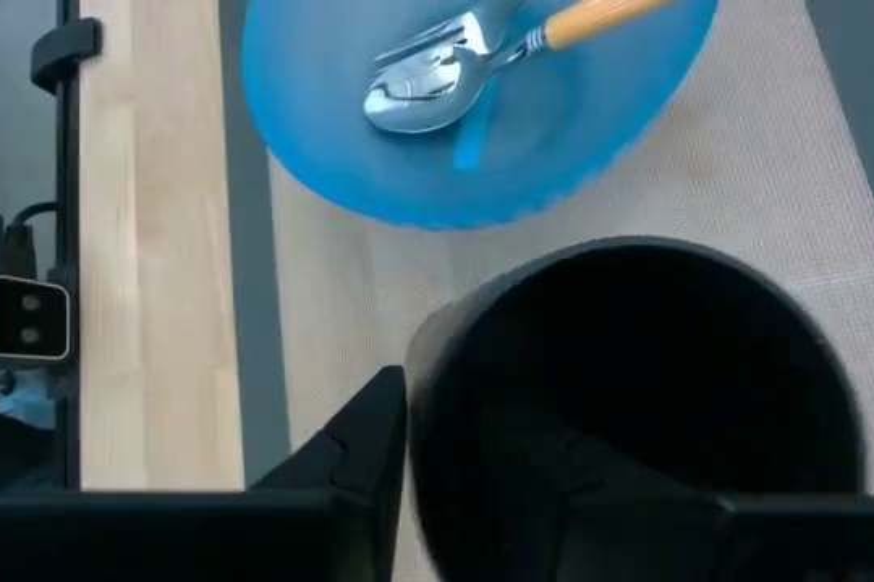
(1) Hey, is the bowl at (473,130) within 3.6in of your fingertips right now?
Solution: no
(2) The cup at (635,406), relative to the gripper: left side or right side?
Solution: right
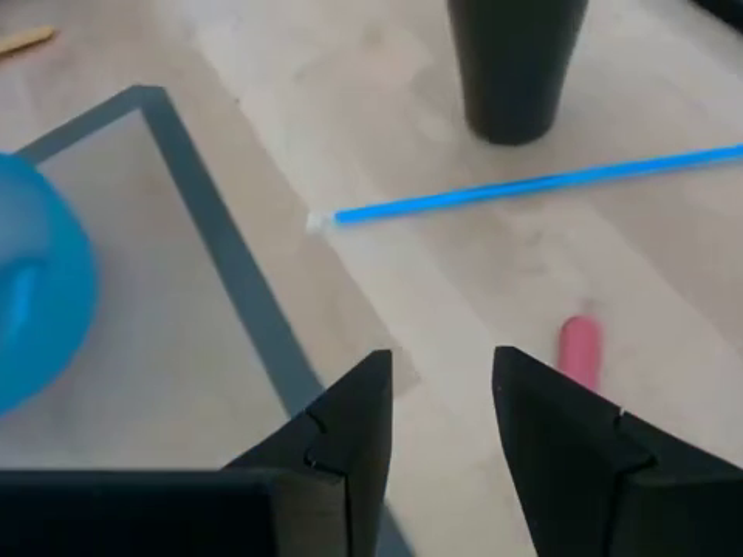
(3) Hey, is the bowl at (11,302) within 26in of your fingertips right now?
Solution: yes
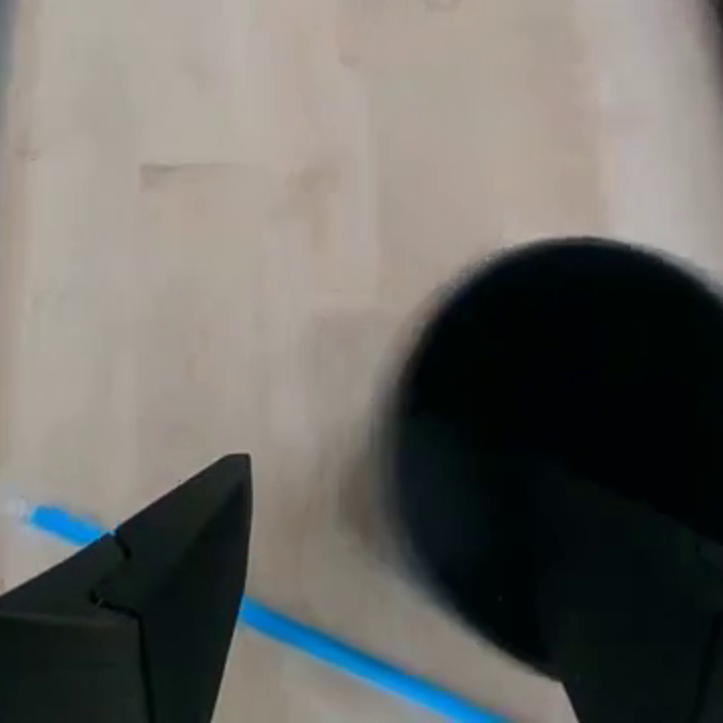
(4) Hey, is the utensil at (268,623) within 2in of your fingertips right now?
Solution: no
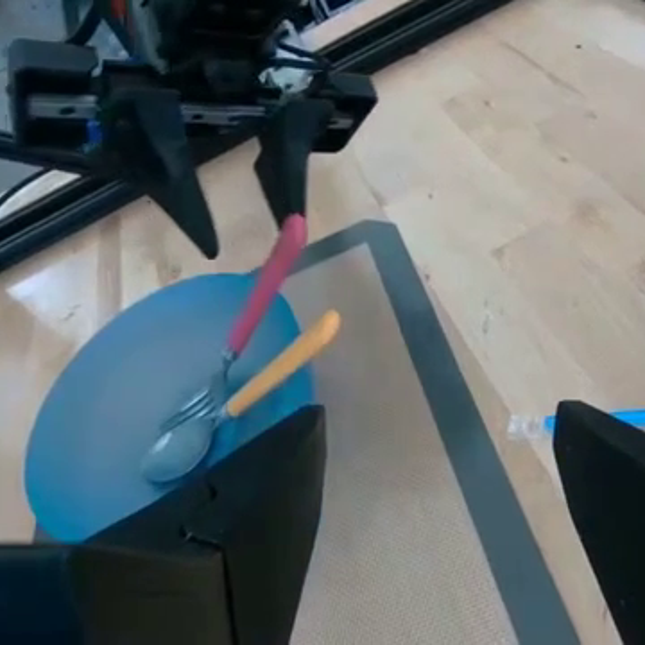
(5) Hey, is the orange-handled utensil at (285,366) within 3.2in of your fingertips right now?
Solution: no
